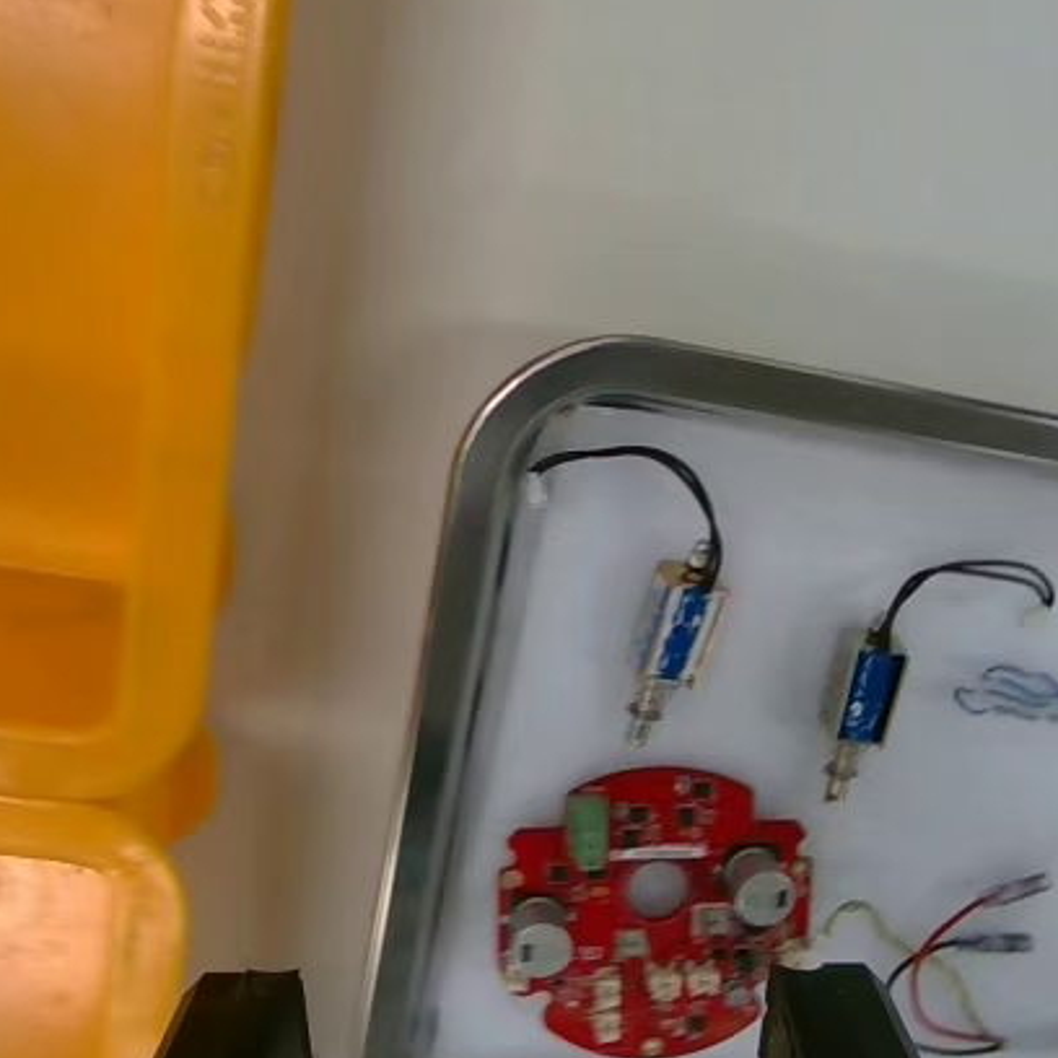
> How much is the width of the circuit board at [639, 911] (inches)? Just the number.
3.6
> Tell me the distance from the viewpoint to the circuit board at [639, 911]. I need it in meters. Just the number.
0.292
